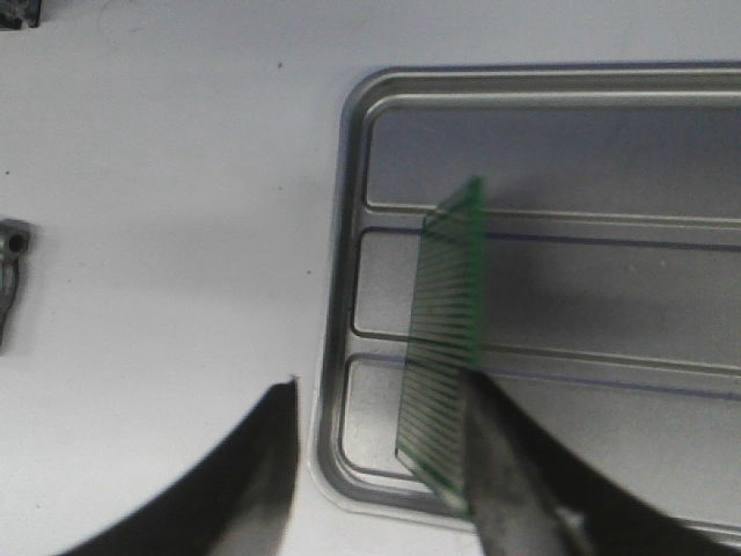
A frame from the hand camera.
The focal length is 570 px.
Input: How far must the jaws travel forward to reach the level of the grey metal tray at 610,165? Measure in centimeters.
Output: 9.1
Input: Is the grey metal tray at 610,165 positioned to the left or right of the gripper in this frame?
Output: right
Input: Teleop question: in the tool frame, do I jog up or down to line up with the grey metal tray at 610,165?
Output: up
